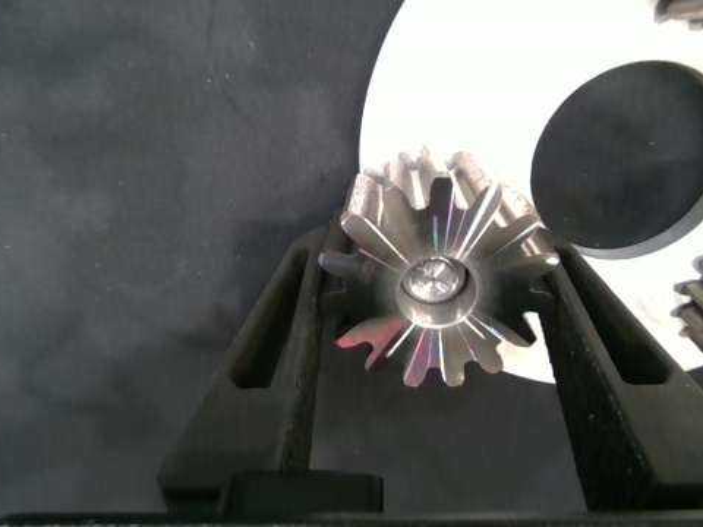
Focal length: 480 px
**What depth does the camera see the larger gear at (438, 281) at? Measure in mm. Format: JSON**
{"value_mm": 100}

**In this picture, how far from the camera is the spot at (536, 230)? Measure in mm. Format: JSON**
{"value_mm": 95}

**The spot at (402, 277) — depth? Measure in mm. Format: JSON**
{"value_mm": 96}

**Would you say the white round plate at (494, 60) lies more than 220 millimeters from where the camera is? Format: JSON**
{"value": false}

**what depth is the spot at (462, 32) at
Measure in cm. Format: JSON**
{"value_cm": 11.1}

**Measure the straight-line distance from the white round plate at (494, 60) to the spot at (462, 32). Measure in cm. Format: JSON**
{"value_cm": 1.0}

